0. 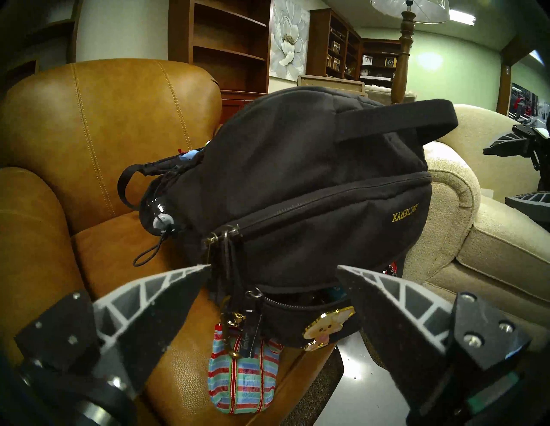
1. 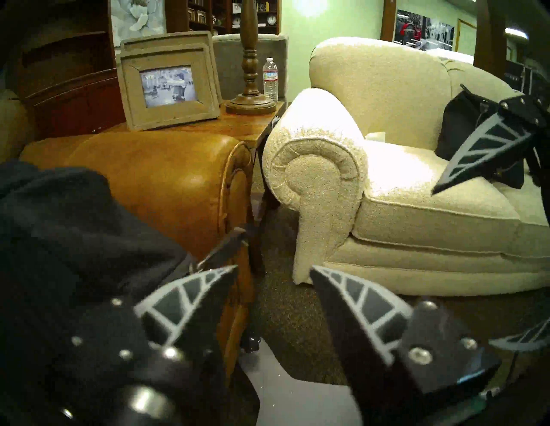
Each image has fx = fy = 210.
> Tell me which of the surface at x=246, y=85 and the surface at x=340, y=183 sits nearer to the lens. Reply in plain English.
In the depth comparison of the surface at x=246, y=85 and the surface at x=340, y=183, the closer one is the surface at x=340, y=183.
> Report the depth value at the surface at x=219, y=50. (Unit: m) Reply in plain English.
As far as I can tell, the surface at x=219, y=50 is 1.459 m from the camera.
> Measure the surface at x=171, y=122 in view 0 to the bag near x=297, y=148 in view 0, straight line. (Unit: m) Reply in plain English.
The distance from the surface at x=171, y=122 in view 0 to the bag near x=297, y=148 in view 0 is 0.628 m.
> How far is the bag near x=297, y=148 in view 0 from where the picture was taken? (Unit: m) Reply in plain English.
The bag near x=297, y=148 in view 0 has a depth from the camera of 0.147 m.
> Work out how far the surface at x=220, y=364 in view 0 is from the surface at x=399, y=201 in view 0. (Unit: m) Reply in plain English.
As the crow flies, the surface at x=220, y=364 in view 0 to the surface at x=399, y=201 in view 0 is 0.222 m.
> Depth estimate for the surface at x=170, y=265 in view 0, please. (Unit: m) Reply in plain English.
As far as I can tell, the surface at x=170, y=265 in view 0 is 0.354 m from the camera.
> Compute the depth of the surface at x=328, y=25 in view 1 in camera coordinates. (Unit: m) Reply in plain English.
The range from the camera to the surface at x=328, y=25 in view 1 is 3.106 m.
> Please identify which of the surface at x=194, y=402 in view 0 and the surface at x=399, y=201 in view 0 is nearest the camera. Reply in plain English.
Between the surface at x=399, y=201 in view 0 and the surface at x=194, y=402 in view 0, the nearer to the camera turns out to be the surface at x=399, y=201 in view 0.
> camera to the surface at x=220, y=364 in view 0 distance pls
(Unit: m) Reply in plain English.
The surface at x=220, y=364 in view 0 lies at roughly 0.188 m from the camera.
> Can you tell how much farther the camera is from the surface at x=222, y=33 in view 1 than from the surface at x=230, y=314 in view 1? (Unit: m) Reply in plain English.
Compared with the surface at x=230, y=314 in view 1, the surface at x=222, y=33 in view 1 is farther from the lens by 2.660 m.
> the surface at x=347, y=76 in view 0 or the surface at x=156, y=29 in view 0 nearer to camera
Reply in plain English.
In the comparison between the surface at x=347, y=76 in view 0 and the surface at x=156, y=29 in view 0, the closer to the camera is the surface at x=156, y=29 in view 0.
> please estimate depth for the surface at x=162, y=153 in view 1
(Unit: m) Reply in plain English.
The surface at x=162, y=153 in view 1 lies at roughly 0.343 m from the camera.
